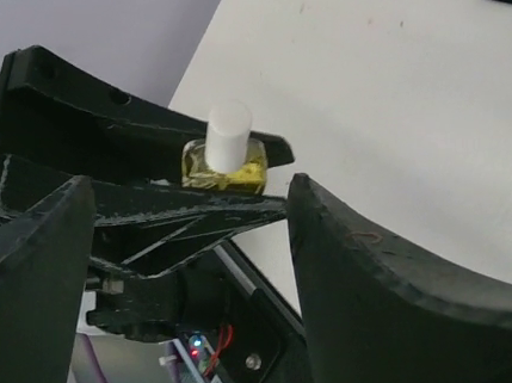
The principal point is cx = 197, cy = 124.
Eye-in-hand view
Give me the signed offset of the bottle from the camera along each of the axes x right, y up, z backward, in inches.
[0.4, -0.5, -7.7]
